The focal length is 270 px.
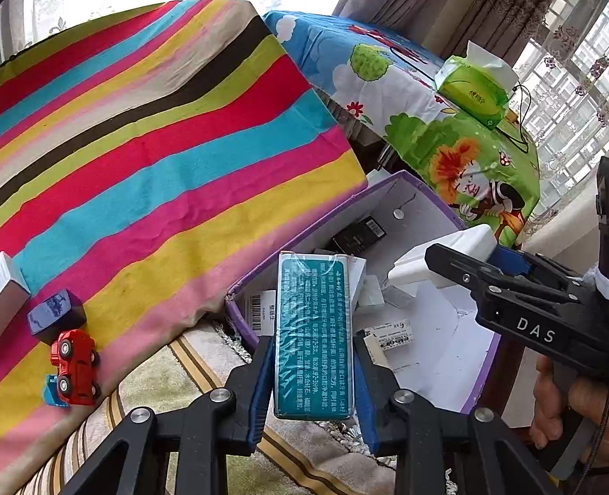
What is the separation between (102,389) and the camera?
14.5cm

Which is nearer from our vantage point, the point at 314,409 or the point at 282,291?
the point at 314,409

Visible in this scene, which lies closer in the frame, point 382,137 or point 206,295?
point 206,295

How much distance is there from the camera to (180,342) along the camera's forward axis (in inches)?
7.20

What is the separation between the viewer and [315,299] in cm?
10.6

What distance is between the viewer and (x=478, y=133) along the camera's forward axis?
0.35 m

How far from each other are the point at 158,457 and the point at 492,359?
1.083 feet

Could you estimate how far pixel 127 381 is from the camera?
14.5 cm

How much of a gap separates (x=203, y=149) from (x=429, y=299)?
39.0cm

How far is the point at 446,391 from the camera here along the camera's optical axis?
270 millimetres

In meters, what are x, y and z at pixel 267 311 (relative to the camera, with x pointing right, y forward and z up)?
(-0.032, 0.229, -0.054)

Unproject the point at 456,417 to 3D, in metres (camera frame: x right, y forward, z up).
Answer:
(0.047, 0.062, -0.051)

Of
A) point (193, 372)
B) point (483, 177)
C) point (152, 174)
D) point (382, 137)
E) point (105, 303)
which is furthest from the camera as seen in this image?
point (382, 137)

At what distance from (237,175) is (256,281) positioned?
0.412 ft

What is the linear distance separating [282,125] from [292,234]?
0.18 meters

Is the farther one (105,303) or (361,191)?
(361,191)

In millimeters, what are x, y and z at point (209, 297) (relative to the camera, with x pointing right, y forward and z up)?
(-76, 208, -39)

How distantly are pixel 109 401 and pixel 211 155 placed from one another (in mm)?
268

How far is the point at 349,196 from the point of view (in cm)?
31.6

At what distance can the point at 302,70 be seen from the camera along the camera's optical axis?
0.51m

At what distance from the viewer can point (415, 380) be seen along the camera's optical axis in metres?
0.29

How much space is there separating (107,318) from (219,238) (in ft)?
0.40

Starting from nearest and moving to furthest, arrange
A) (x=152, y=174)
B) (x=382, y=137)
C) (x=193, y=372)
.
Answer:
(x=193, y=372)
(x=152, y=174)
(x=382, y=137)
